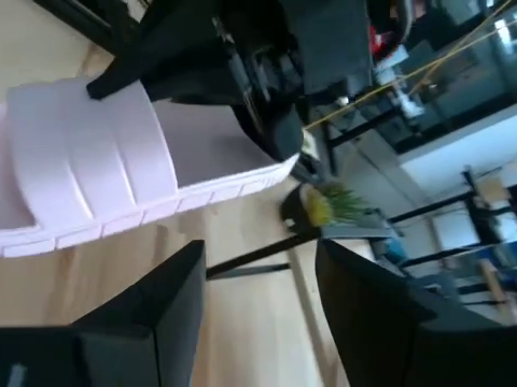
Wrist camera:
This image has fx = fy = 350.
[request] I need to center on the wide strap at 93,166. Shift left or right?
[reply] left
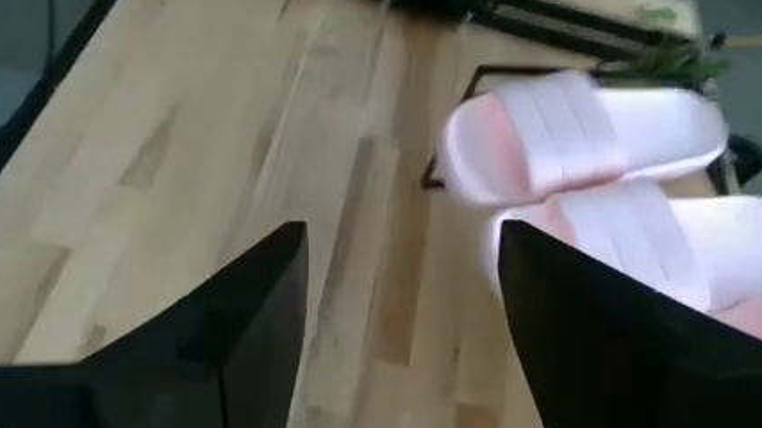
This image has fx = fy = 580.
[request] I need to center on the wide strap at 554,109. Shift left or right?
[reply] right
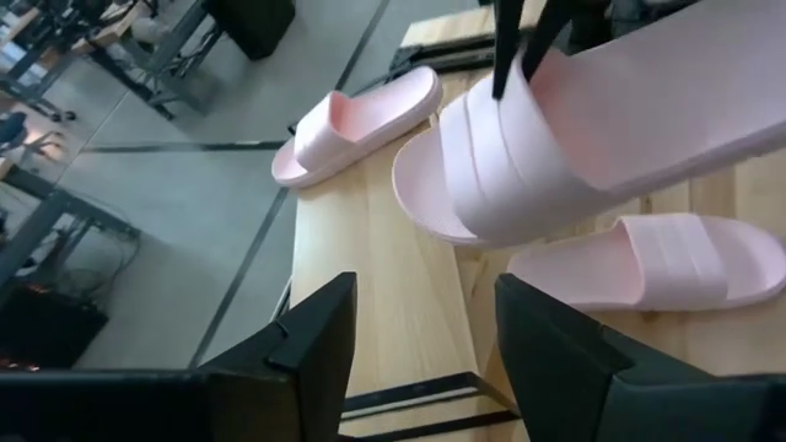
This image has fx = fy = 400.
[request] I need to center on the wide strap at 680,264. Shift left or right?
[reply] right
